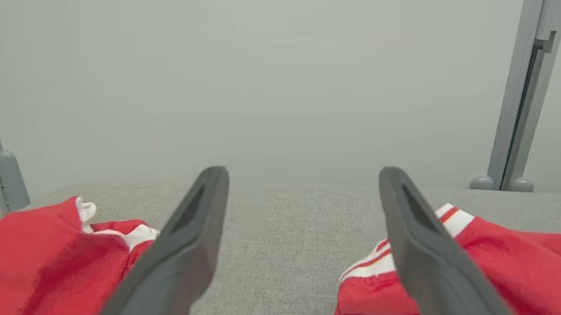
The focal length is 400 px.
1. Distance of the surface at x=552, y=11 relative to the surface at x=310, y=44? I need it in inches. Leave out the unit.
15.0
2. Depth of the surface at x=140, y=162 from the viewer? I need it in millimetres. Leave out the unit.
817
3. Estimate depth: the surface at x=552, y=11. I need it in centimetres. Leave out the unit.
56.8
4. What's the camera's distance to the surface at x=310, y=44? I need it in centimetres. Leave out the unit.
65.4
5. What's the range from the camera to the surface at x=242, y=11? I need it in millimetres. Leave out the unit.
654
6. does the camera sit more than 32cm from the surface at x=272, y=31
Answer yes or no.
yes
